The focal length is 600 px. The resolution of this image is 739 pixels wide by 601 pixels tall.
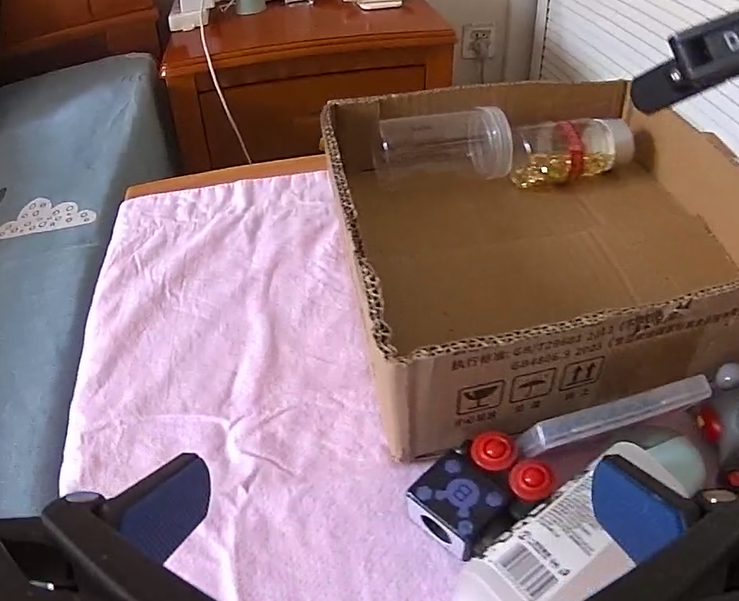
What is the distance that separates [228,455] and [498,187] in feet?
0.866

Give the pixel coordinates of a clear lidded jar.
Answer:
(449, 142)

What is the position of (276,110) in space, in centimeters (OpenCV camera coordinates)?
(-15.4, -31.0, 93.3)

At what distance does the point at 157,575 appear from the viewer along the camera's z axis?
0.070 metres

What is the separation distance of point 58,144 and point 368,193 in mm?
536

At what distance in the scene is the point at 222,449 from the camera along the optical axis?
0.938ft

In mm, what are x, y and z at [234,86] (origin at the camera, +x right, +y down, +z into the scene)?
(-216, -338, 885)

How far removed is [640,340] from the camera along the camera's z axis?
246 mm

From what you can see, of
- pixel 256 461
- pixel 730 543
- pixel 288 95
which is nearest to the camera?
pixel 730 543

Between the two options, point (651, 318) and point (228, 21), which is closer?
point (651, 318)

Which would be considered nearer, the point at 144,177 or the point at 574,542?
the point at 574,542

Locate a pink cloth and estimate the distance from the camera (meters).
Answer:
(217,326), 0.348 meters

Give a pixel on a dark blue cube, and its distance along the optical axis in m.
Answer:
[449,498], 0.233 m

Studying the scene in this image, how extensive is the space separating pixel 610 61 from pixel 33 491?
1.141 meters

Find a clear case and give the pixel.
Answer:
[617, 418]

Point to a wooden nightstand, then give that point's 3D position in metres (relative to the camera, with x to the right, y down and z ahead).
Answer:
(305, 78), at (-0.105, -0.354, 0.904)

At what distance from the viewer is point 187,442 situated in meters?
0.290

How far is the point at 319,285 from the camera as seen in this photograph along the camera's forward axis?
1.213ft

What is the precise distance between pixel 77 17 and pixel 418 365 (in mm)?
1031

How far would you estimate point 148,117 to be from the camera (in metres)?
0.824

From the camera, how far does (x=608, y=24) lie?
3.280ft

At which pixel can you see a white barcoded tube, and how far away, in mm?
(537, 562), 176 mm

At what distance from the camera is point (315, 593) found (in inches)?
9.17
